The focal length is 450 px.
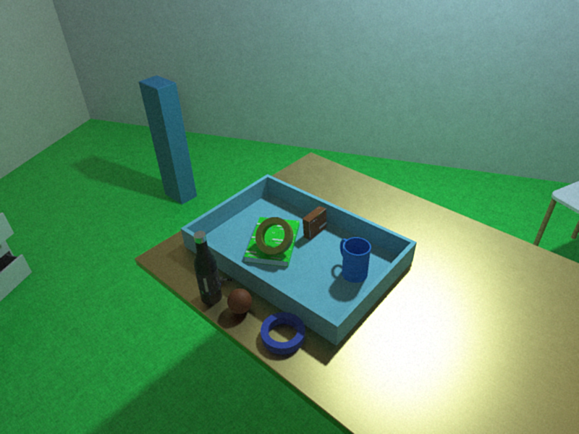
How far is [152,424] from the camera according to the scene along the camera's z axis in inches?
74.58

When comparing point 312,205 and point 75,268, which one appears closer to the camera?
point 312,205

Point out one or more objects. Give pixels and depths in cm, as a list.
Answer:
- bottle (206,271): 116.4 cm
- mug (353,262): 124.5 cm
- box (314,223): 142.3 cm

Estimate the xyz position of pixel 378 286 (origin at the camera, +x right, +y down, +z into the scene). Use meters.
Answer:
(0.241, 0.186, 1.202)

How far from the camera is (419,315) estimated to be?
1197 millimetres

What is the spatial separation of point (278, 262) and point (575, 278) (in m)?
0.862

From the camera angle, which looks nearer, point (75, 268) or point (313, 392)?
point (313, 392)

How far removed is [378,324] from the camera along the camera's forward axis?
1.176 meters

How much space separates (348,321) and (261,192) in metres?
0.661

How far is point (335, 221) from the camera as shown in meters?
1.492

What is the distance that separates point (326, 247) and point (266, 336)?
394mm

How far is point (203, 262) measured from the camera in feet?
3.778

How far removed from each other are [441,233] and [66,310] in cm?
199.0

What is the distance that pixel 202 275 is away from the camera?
117.3cm

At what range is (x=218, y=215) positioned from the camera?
149.0 centimetres

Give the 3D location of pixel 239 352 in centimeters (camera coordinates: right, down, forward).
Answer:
(-24.4, 65.8, 216.6)

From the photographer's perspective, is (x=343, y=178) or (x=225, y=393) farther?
(x=225, y=393)

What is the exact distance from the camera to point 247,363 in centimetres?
211.7
